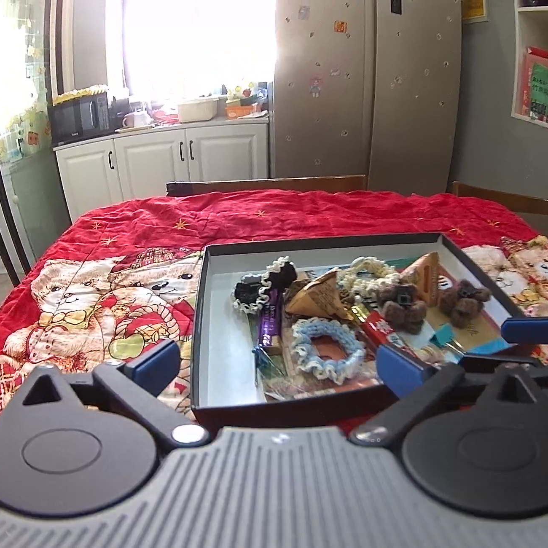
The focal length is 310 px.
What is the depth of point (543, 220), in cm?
61.4
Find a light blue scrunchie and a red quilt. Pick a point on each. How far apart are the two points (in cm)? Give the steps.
Light blue scrunchie: pixel (337, 369), depth ≈ 23.8 cm
Red quilt: pixel (91, 280), depth ≈ 36.7 cm
Difference in the image plane ≈ 30.7 cm
Depth difference = 36.7 − 23.8 = 12.9 cm
Distance = √(difference in the image plane² + depth difference²) = √(30.7² + 12.9²) = 33.3 cm
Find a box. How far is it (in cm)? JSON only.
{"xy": [225, 394], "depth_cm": 23.4}
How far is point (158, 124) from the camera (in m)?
1.588
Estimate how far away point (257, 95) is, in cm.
164.2
